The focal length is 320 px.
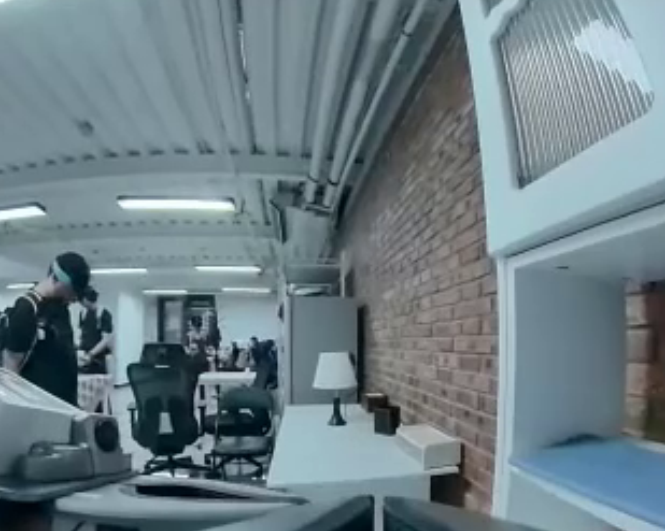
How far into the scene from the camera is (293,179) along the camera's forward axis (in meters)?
3.149

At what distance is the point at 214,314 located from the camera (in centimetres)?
363.5

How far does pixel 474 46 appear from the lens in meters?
0.439

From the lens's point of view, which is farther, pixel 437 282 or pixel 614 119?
pixel 437 282

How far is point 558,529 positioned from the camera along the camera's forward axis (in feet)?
0.913

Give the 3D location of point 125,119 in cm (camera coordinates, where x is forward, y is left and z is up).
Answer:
(248.1, 167.9, 124.1)

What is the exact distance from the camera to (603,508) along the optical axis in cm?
16.2

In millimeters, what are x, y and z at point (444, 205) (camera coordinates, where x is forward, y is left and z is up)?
(1228, -424, 244)

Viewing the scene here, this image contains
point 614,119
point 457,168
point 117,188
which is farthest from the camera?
point 117,188

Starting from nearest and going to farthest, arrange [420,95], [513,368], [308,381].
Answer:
1. [513,368]
2. [420,95]
3. [308,381]

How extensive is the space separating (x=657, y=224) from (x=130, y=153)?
365.8cm

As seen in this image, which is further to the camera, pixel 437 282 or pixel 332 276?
pixel 332 276

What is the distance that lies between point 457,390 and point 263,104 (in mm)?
2408

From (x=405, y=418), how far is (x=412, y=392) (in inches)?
6.77

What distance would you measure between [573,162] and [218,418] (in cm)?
268.9

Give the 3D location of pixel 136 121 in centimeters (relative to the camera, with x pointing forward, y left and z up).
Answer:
(252.8, 160.4, 122.8)

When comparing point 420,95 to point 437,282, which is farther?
point 420,95

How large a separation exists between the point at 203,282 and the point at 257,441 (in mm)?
1998

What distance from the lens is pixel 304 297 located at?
2468mm

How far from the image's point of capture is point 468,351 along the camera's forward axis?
964 mm

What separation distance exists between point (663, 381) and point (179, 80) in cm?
283.9

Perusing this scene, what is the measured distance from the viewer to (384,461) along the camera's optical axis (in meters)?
0.964

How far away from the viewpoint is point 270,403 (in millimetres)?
2534
